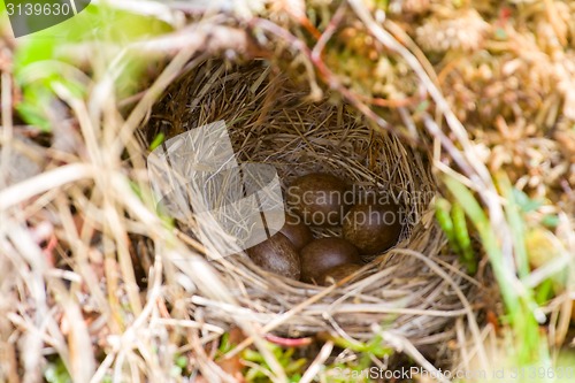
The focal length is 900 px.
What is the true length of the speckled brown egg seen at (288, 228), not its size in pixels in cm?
Probably 1.8 centimetres.

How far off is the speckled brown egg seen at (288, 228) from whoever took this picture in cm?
It's roughly 26.9 centimetres from the lens.

